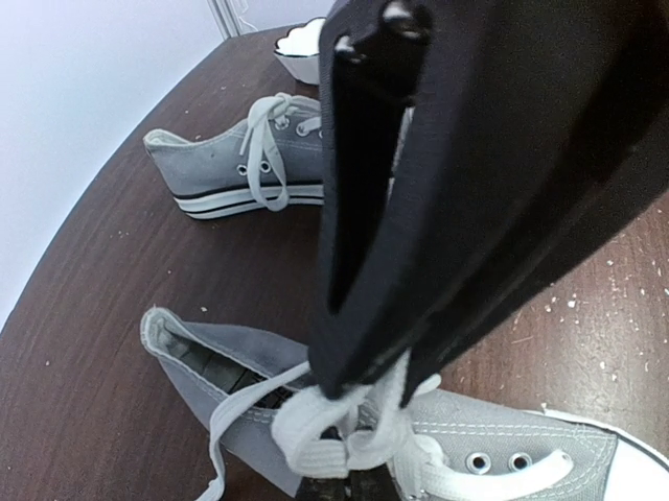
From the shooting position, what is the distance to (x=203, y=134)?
0.356 metres

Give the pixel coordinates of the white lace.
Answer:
(319, 436)

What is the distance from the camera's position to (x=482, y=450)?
0.361 feet

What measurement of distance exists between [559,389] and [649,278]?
0.332 feet

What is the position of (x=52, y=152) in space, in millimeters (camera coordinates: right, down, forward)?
(-375, -140, 332)

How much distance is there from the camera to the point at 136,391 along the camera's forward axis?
19.9 cm

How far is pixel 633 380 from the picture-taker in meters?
0.138

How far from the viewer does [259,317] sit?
21.1 centimetres

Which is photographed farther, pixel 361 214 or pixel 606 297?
pixel 606 297

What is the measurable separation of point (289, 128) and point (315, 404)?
0.195 metres

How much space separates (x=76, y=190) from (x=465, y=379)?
0.482 m

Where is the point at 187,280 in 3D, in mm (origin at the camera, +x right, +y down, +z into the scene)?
(-115, 14, 241)

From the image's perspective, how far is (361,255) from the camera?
0.067 metres

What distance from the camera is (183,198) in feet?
0.832

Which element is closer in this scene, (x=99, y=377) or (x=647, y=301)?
(x=647, y=301)

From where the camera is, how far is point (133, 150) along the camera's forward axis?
38.6 centimetres

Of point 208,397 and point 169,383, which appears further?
point 169,383

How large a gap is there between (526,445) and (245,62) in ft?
1.805

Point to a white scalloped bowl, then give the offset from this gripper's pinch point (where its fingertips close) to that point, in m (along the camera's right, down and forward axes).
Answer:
(301,43), offset (-0.053, -0.324, 0.285)
